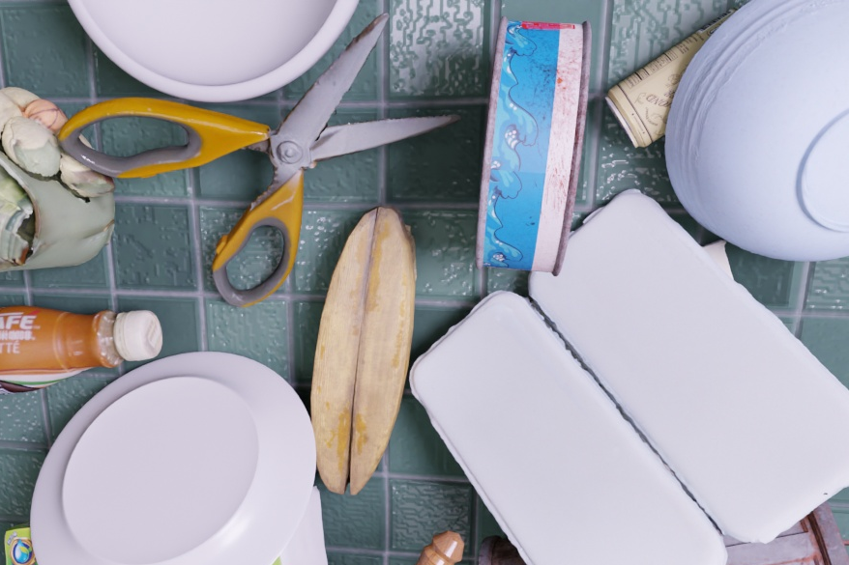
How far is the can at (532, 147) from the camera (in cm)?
46.7
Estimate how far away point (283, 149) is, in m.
0.506
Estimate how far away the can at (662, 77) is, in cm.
48.6
